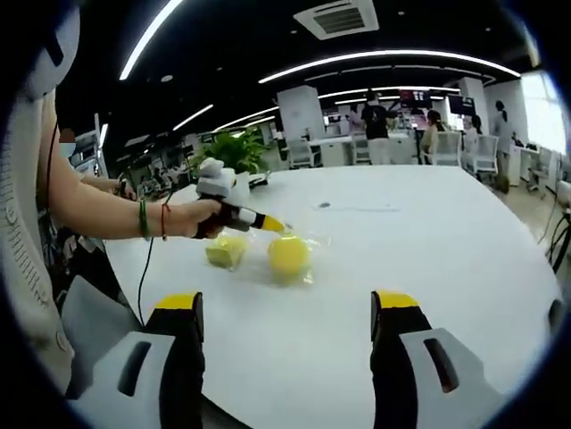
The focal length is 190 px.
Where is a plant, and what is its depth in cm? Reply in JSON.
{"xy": [241, 152], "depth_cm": 79.3}
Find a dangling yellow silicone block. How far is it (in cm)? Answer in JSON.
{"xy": [225, 252], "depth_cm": 40.8}
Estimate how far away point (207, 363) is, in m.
0.190
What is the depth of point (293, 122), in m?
5.407
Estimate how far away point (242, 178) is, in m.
0.848
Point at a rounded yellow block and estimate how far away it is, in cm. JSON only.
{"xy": [288, 252], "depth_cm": 34.2}
